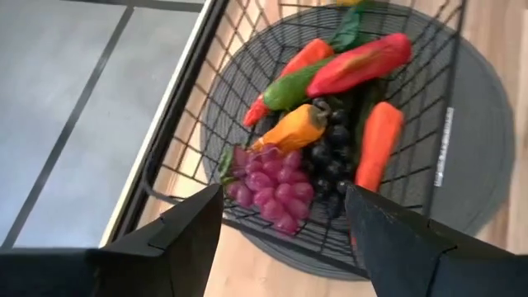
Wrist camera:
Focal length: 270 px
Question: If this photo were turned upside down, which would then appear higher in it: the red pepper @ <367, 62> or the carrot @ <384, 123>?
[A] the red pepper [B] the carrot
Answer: B

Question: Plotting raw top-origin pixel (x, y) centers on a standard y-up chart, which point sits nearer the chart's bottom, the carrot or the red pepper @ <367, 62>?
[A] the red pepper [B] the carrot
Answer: A

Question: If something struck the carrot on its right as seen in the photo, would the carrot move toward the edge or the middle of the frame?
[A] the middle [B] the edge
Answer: A

